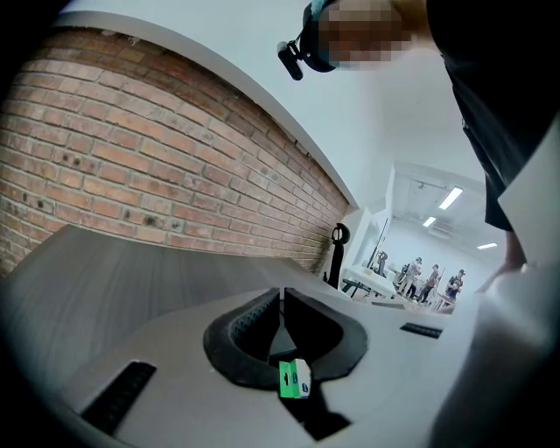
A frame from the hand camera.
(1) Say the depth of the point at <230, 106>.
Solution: Approx. 47.2 cm.
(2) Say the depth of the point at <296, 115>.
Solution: Approx. 55.5 cm.
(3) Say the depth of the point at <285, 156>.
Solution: Approx. 76.7 cm.
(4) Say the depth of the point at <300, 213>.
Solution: Approx. 103.1 cm.
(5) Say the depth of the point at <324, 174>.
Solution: Approx. 106.5 cm.
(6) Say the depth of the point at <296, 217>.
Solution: Approx. 101.7 cm.
